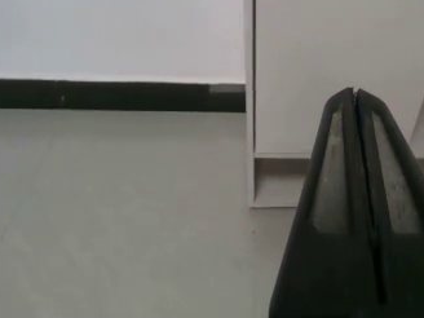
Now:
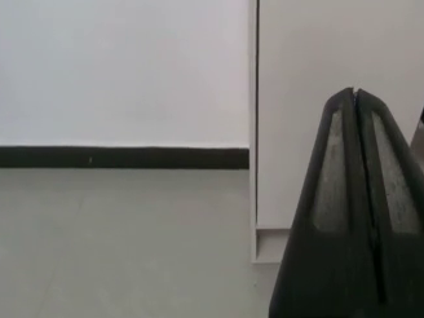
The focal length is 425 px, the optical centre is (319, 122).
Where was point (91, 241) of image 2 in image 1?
[58, 185]
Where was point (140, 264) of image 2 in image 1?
[116, 210]
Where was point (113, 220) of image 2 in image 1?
[86, 163]
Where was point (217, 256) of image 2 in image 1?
[208, 202]
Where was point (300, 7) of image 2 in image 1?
out of view
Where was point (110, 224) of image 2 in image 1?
[82, 167]
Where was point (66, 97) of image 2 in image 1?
[30, 16]
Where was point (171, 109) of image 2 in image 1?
[154, 33]
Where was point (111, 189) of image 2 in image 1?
[86, 131]
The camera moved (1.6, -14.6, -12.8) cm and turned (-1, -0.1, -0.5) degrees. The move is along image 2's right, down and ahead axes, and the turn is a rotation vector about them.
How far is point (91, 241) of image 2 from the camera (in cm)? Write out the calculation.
Match in image 1: (58, 185)
Lens distortion: small
Without the rotation = (58, 185) rotated by (1, 0.1, 0.5) degrees = (59, 175)
Shift in y = 175 - 241 = -66 px
Pixels from centre = 175 - 122 = 53 px
Depth = (focal length * move down - pixels from centre * move ahead) / shift = (425 * (-14.6) - 53 * (-12.8)) / (-66) = (-6205 - (-678.4)) / (-66) = -5526.6 / (-66) = 83.7 cm
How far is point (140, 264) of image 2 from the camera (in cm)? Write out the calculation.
Match in image 1: (116, 210)
Lens distortion: small
Without the rotation = (116, 210) rotated by (1, 0.1, 0.5) degrees = (117, 200)
Shift in y = 200 - 264 = -64 px
Pixels from centre = 200 - 122 = 78 px
Depth = (focal length * move down - pixels from centre * move ahead) / shift = (425 * (-14.6) - 78 * (-12.8)) / (-64) = (-6205 - (-998.4)) / (-64) = -5206.6 / (-64) = 81.4 cm
